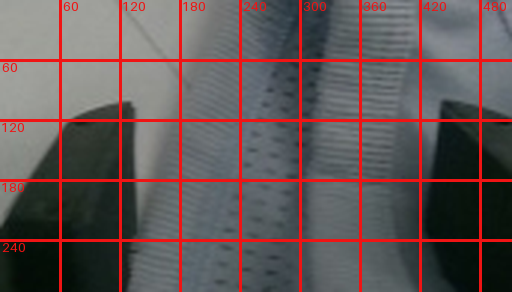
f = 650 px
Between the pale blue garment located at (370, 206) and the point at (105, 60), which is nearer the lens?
The pale blue garment located at (370, 206)

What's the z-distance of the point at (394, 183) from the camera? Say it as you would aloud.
Ninety-nine millimetres

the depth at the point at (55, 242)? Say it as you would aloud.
Sixty-five millimetres

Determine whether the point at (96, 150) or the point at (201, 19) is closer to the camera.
The point at (96, 150)

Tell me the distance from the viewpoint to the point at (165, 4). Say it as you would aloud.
One hundred twenty-four millimetres

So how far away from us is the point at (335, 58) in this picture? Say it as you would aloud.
Ninety-seven millimetres

